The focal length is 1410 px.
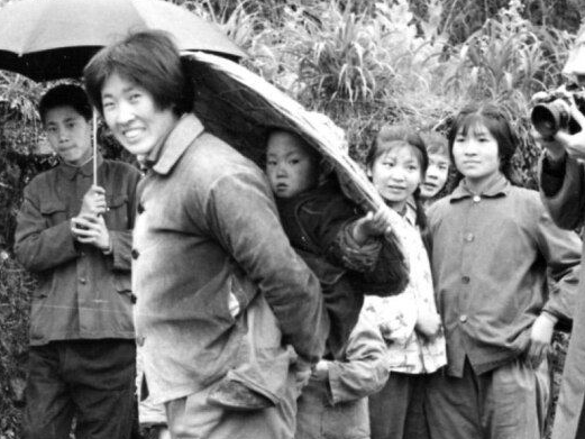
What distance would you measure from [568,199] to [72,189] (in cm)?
235

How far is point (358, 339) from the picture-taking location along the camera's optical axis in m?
5.69

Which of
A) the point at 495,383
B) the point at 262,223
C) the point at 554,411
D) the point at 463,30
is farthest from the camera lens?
the point at 463,30

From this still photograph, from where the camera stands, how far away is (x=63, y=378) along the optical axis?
6.19 metres

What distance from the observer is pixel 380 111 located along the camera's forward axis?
773 cm

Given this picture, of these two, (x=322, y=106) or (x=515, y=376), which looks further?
(x=322, y=106)

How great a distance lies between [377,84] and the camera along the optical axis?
307 inches

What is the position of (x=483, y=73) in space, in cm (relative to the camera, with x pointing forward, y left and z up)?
(852, -116, 88)

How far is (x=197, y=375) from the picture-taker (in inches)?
169

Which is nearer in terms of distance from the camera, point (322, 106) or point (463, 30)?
point (322, 106)

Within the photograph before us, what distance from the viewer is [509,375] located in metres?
6.08

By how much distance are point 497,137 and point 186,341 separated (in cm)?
247

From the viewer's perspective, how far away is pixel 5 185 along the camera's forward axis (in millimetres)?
6885

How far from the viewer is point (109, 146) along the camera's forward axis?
7.08 metres

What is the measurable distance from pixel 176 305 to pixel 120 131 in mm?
576

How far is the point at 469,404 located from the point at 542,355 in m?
0.39

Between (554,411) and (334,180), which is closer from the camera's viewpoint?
(334,180)

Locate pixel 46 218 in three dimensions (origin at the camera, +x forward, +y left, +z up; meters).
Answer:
(6.33, 1.09, 0.01)

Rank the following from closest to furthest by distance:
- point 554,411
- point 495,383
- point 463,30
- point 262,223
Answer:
point 262,223, point 495,383, point 554,411, point 463,30

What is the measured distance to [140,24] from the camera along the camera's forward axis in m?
6.02

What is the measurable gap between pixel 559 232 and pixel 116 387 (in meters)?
2.05

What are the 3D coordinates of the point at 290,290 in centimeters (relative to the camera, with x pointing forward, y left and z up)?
(419, 1, -21)

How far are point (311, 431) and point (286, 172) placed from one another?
1471mm
